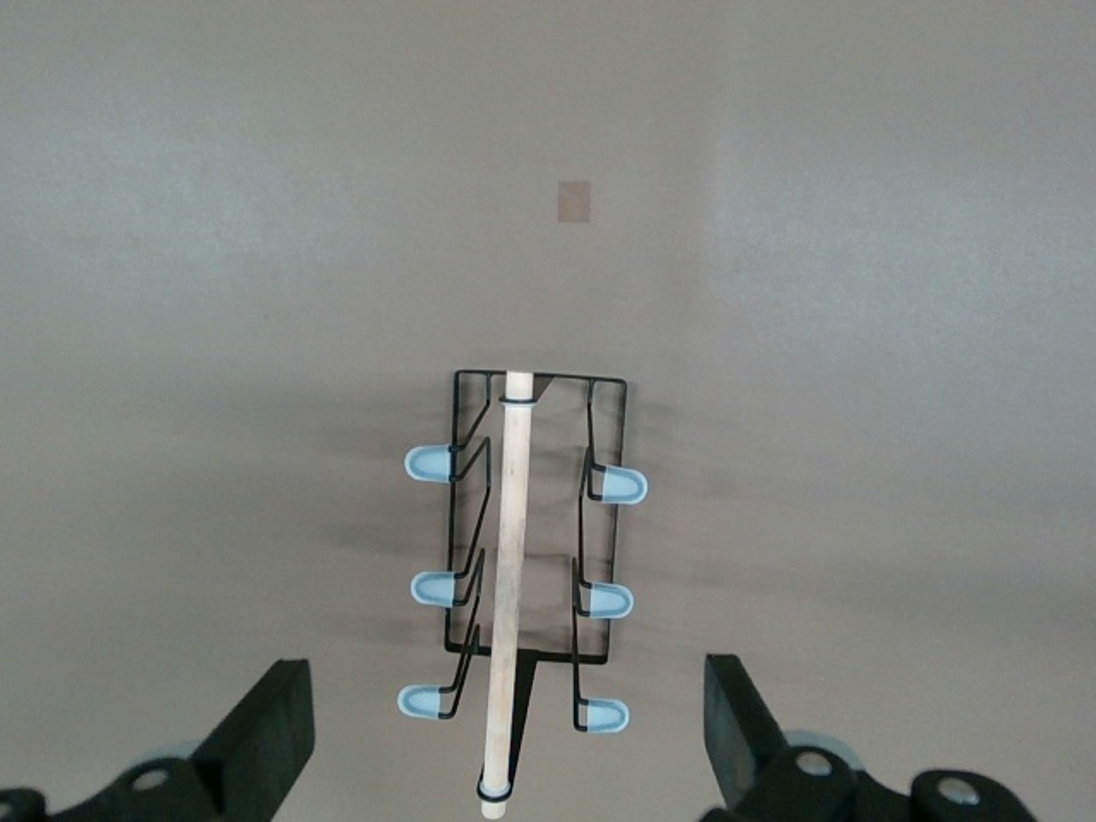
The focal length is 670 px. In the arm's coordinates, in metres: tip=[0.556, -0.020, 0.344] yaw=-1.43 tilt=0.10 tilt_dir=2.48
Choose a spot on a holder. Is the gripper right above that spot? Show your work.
Holder: pixel (507, 702)
Going straight down, the gripper lands at: (572, 427)
Gap right in the image ≈ -0.030 m
Gap up in the image ≈ -0.120 m
Image right, in the arm's axes = (cos(yaw), sin(yaw)) = (cos(-1.43), sin(-1.43)) = (0.140, -0.990)
Image up, in the arm's axes = (-sin(yaw), cos(yaw)) = (0.990, 0.140)
Move = gap right * image right + gap up * image up = -0.030 * (0.140, -0.990) + (-0.120) * (0.990, 0.140) = (-0.123, 0.013) m
New position = tip + move = (0.556, -0.020) + (-0.123, 0.013) = (0.433, -0.007) m
Distance to move = sqrt((-0.123)^2 + 0.013^2) = 0.124 m
Lined up (within 0.02 m)? 0.124 >= 0.02, so no
